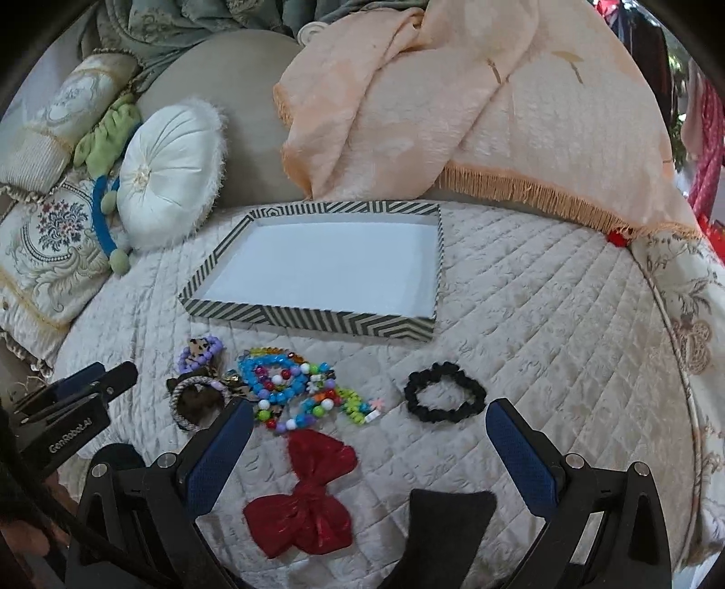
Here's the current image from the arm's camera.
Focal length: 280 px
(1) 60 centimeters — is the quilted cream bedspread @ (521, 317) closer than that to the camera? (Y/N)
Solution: Y
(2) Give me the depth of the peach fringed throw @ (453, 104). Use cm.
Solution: 32.4 centimeters
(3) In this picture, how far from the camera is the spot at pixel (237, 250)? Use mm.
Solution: 428 millimeters
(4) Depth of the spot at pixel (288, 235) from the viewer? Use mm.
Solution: 431 millimeters
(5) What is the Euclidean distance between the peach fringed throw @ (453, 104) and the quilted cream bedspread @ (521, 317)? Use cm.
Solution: 34.1 centimeters
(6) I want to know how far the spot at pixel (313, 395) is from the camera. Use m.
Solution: 0.238 meters
